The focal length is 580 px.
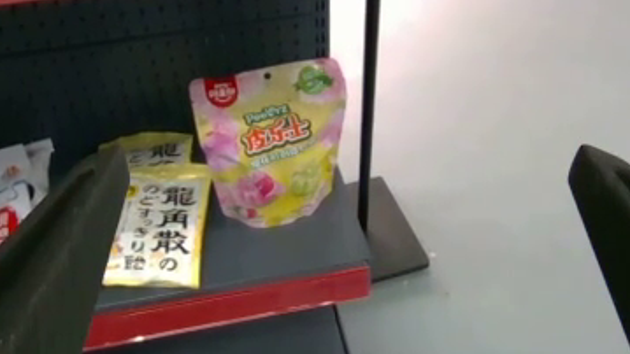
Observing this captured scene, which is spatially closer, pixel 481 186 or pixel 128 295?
pixel 128 295

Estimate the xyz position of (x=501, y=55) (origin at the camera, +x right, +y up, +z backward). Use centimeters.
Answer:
(61.8, 40.1, -192.9)

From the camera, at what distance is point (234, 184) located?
0.68 m

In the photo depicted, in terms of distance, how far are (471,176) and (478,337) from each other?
0.52 m

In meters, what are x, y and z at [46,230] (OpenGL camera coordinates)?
(-0.045, -0.009, -0.097)

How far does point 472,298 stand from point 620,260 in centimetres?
121.7

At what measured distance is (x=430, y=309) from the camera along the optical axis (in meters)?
1.24

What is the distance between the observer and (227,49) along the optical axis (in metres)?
0.78

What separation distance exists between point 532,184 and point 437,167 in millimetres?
255

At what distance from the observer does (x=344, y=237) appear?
70.9 centimetres

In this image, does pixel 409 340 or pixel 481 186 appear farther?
pixel 481 186

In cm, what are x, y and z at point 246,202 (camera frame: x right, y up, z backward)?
(-8.1, -3.2, -69.7)

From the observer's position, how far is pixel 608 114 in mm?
1771

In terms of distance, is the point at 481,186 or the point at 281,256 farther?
the point at 481,186

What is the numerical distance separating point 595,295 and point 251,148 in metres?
0.98

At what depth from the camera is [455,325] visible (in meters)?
1.21

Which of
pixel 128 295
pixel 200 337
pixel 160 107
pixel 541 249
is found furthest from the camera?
pixel 541 249

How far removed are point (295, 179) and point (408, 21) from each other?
4.914 ft

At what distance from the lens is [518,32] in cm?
202.0

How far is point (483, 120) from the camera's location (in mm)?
1737

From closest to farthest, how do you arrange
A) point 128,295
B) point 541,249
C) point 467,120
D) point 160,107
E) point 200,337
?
point 128,295, point 160,107, point 200,337, point 541,249, point 467,120

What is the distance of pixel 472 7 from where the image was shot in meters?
2.11
